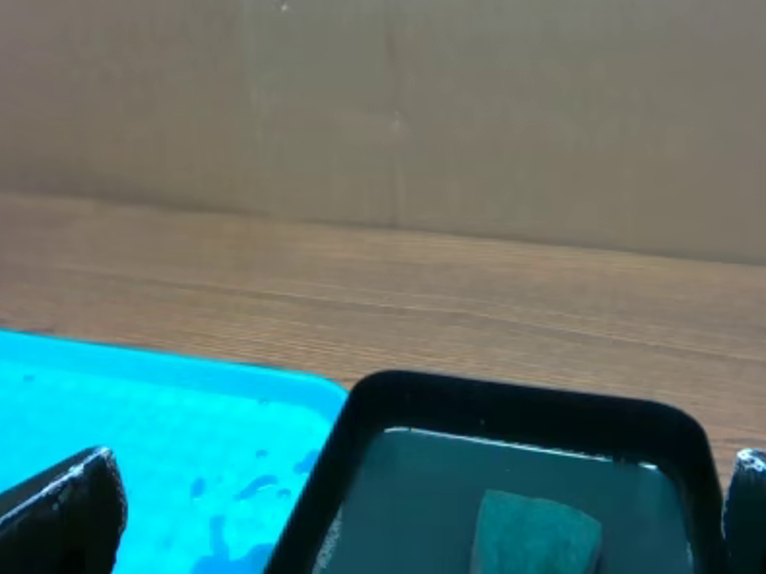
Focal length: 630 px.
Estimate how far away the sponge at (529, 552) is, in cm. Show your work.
True span ~ 5.0 cm
Edges: (475, 545), (596, 562)
Span in the image = sqrt((596 - 475)**2 + (562 - 545)**2) = 122 px
Distance from the camera = focal length * true span / span in the image = 630 * 5.0 / 122 = 25.8 cm
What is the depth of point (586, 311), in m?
0.503
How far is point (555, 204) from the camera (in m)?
0.610
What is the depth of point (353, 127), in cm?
62.1
